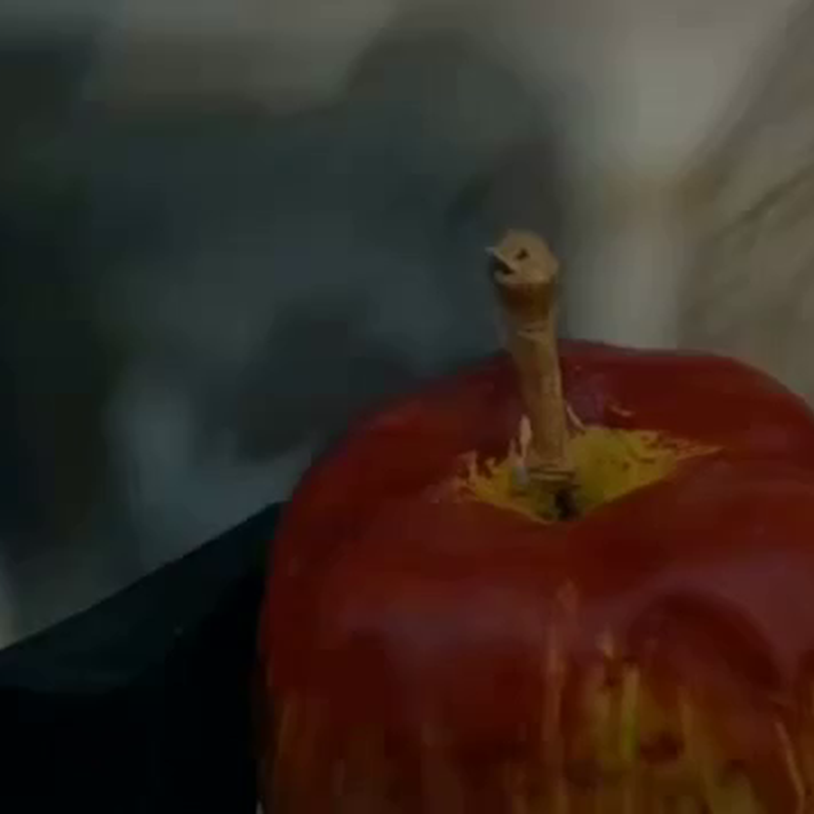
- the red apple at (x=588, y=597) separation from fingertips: 4.8 cm.
